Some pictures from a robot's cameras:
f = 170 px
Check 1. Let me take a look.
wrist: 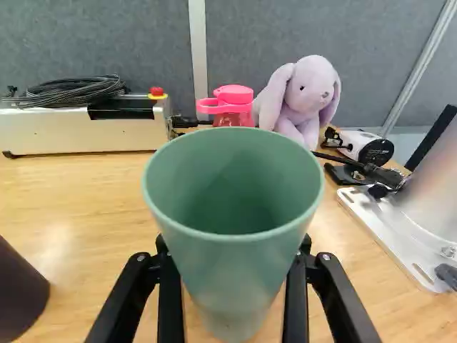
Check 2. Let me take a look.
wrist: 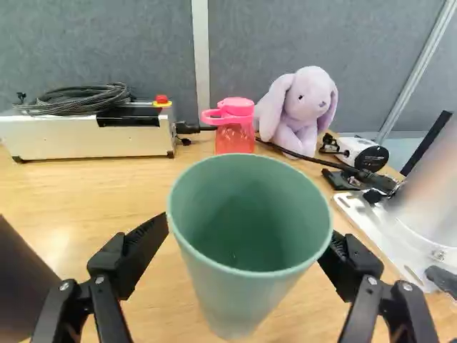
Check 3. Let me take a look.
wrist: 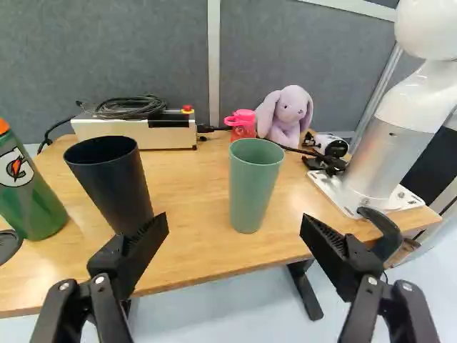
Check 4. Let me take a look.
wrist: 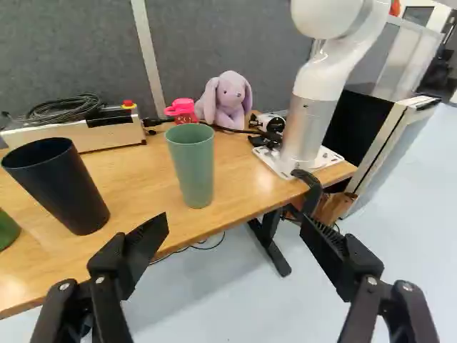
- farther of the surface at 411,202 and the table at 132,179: The surface at 411,202
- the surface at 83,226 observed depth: 30.0 centimeters
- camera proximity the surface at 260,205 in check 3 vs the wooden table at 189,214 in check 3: The surface at 260,205 in check 3
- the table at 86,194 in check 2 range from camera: 30.1 centimeters
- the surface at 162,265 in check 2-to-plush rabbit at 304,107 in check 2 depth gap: 16.7 centimeters
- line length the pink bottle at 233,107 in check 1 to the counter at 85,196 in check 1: 27.6 centimeters
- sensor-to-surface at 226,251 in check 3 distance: 29.7 centimeters
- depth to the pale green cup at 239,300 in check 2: 8.1 centimeters
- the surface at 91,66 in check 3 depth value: 53.8 centimeters
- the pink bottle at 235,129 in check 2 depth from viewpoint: 23.4 centimeters
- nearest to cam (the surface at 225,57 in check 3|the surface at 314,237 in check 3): The surface at 314,237 in check 3
